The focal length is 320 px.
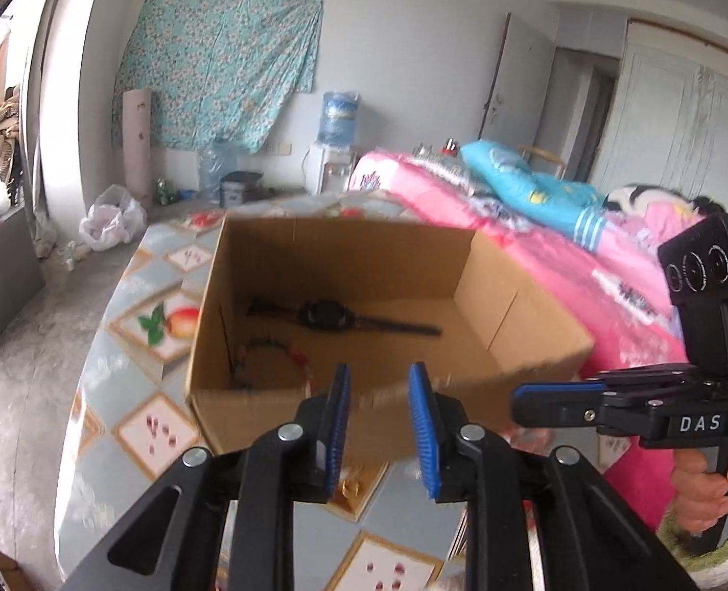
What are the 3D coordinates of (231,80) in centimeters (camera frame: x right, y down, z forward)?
(-86.0, -137.2, 153.6)

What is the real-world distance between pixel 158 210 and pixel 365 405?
80.49 inches

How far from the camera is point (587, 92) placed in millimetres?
2087

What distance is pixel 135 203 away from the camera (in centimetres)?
128.9

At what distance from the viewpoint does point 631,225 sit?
0.820 meters

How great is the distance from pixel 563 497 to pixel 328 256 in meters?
0.333

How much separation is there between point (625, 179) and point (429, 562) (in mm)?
2937

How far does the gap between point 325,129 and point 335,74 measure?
431 mm

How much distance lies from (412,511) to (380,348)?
17.7 cm

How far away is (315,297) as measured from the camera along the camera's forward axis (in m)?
0.382

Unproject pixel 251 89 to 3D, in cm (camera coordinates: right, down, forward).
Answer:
(-74.8, -134.3, 163.0)

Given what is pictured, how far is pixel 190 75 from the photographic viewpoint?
4.548 feet

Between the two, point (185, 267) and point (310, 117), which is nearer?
point (185, 267)

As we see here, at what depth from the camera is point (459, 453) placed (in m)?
0.070

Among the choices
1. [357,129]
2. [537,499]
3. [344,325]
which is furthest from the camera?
[357,129]

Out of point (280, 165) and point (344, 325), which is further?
point (280, 165)

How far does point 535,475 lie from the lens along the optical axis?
0.060m

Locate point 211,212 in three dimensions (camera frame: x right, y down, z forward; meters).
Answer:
(-0.301, -0.163, 0.552)

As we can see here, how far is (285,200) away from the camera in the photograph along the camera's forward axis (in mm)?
652

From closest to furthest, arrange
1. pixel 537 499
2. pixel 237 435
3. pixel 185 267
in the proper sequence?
1. pixel 537 499
2. pixel 237 435
3. pixel 185 267

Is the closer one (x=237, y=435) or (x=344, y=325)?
(x=237, y=435)

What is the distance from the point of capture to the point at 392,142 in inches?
86.73

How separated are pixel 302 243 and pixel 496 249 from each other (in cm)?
22.0
